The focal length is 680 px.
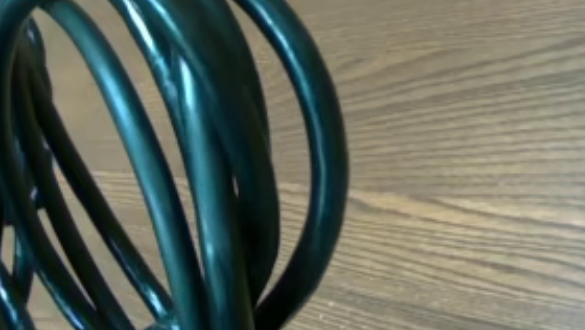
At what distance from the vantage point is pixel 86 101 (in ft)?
2.836

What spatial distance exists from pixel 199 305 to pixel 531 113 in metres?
0.388

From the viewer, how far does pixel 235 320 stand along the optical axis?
0.308 ft

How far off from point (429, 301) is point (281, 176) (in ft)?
0.593

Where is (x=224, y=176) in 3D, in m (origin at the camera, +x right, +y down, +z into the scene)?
(-0.010, 0.001, 0.095)

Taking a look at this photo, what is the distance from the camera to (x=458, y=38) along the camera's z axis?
20.09 inches

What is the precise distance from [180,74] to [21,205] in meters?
0.065

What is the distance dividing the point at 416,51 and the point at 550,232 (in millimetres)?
191

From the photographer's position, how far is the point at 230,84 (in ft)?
0.303

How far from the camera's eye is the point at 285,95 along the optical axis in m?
0.606

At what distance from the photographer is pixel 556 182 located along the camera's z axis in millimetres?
411

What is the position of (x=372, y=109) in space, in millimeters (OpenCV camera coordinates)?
(61, -44, 532)

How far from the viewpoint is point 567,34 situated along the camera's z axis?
453mm

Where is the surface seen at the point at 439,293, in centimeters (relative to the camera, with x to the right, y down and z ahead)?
(8.9, 7.8, 42.6)

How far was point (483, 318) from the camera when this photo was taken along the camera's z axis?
1.316 feet

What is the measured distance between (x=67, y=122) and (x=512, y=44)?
594mm

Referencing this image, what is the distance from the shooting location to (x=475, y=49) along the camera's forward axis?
49.5 centimetres
